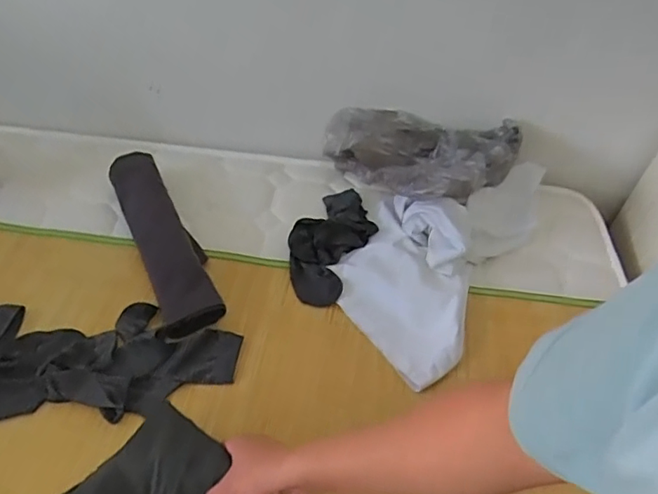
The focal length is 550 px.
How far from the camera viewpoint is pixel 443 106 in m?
0.973

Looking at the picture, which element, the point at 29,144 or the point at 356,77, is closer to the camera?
the point at 356,77

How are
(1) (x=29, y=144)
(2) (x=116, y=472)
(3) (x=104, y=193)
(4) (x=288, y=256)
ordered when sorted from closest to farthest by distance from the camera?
(2) (x=116, y=472) < (4) (x=288, y=256) < (3) (x=104, y=193) < (1) (x=29, y=144)

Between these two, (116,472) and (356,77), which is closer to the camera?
(116,472)

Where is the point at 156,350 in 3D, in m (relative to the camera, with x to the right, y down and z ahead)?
(-0.240, 0.144, 0.762)

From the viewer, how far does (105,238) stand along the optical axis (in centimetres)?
90.5

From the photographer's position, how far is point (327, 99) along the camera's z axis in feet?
3.628

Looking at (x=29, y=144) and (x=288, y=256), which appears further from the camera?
(x=29, y=144)

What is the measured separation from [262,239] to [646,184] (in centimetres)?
72.2

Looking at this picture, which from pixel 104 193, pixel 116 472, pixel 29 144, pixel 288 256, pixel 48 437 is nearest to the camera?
pixel 116 472

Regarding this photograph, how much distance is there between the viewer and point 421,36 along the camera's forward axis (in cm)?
71.0

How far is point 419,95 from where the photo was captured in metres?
0.951

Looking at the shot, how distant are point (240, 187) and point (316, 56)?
281mm

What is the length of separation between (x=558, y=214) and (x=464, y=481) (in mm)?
757

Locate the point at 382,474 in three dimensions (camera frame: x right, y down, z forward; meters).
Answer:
(0.047, 0.197, 0.474)

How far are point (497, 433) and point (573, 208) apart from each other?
815mm

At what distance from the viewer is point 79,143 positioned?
110.0cm

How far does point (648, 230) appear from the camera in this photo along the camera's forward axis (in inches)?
41.12

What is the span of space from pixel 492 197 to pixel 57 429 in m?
0.786

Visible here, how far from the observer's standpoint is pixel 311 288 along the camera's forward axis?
0.865m

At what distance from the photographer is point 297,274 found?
2.891 ft

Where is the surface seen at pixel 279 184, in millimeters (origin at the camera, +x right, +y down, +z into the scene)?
(-96, -120, 1056)

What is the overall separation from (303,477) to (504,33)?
1.790 feet
